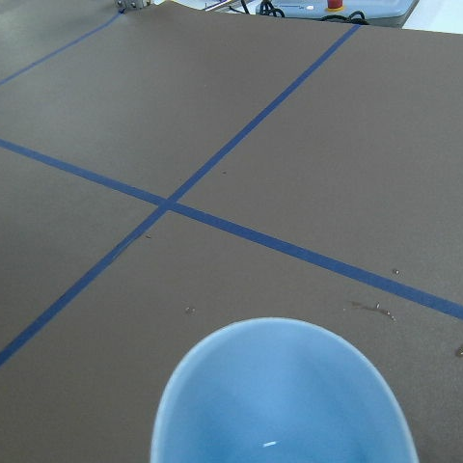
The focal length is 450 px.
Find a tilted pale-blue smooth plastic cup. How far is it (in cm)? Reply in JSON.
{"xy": [284, 395], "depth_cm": 18.3}
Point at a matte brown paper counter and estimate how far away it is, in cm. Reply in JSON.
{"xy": [361, 126], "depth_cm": 42.6}
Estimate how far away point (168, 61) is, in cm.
59.9
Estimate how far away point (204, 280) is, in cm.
31.5
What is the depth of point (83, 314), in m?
0.31
